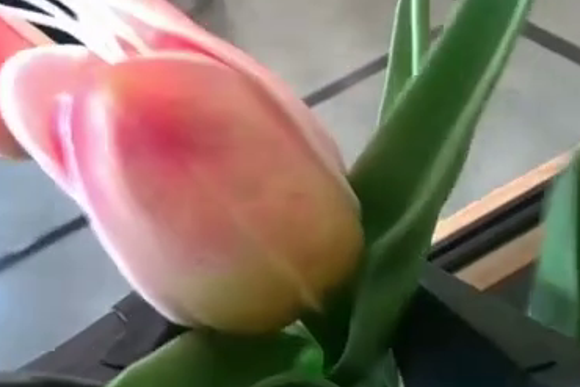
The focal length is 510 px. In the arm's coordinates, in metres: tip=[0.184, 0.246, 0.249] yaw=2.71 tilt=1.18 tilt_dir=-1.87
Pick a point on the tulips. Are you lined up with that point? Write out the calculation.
Tulips: pixel (179, 198)
Where the gripper would land if it went straight down: (306, 274)
Gap right in the picture ≈ -0.006 m
Gap up in the picture ≈ -0.018 m (as if seen from straight overhead; perspective puts the point's pixel above the landing spot)
Picture right, in the arm's axes = (cos(yaw), sin(yaw)) = (cos(2.71), sin(2.71)) = (-0.908, 0.418)
Picture up, in the arm's axes = (-sin(yaw), cos(yaw)) = (-0.418, -0.908)
Move = gap right * picture right + gap up * picture up = -0.006 * (-0.908, 0.418) + (-0.018) * (-0.418, -0.908) = (0.013, 0.014) m
Goal = tip + move = (0.184, 0.246) + (0.013, 0.014) = (0.197, 0.260) m
Distance to move = sqrt(0.013^2 + 0.014^2) = 0.019 m
Lined up (within 0.02 m)? 0.019 < 0.02, so yes
